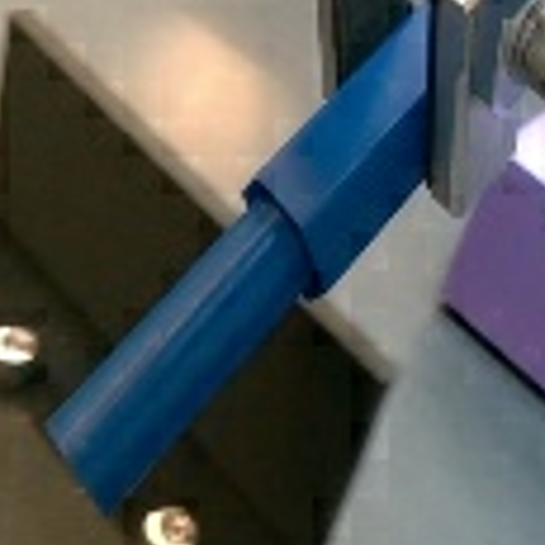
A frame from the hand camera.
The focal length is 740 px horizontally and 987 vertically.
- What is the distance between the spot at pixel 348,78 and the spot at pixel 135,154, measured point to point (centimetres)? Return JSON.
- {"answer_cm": 5.5}
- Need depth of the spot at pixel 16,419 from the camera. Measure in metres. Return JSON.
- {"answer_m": 0.169}
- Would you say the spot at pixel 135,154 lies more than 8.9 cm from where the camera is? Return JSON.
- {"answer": true}
